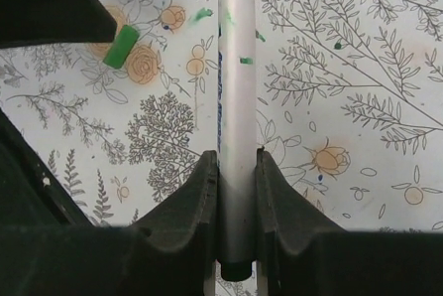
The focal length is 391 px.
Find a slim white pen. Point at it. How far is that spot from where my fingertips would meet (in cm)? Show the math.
Where the fingertips would meet: pixel (239, 160), depth ~ 14.9 cm
Slim white pen: pixel (230, 57), depth ~ 12.9 cm
Forward = object depth - fingertip depth = 12.9 - 14.9 = -2.0 cm
Right of the fingertips ~ -0.3 cm
Down from the fingertips ~ -3.7 cm
Straight-line distance = sqrt(forward**2 + right**2 + down**2) = sqrt((-2.0)**2 + (-0.3)**2 + (-3.7)**2) = 4.2 cm
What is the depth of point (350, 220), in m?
0.22
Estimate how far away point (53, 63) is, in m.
0.30
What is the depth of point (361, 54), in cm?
21.7
